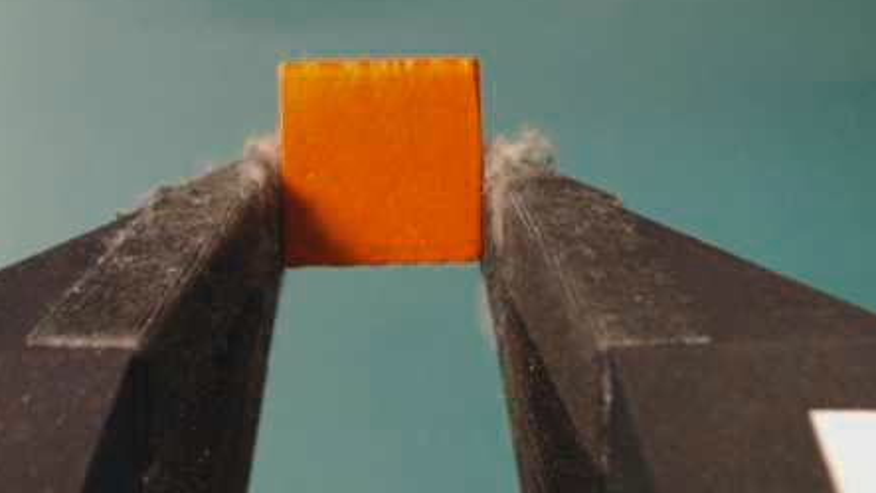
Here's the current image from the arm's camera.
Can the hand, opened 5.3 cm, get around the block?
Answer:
yep
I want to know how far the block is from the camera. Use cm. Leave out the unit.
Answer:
15.5
